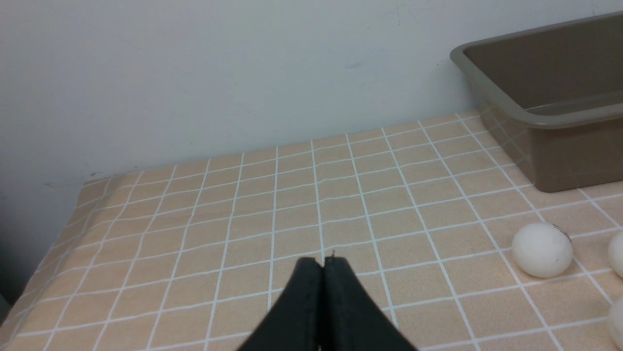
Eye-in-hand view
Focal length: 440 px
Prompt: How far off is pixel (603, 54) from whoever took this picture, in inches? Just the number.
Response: 20.6

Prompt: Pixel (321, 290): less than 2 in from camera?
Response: no

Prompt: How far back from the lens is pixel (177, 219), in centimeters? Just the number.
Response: 50.5

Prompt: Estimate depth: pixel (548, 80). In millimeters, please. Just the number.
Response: 539

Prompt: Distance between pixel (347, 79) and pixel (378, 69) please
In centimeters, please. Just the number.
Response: 4.1

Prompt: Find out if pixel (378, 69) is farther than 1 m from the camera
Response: no

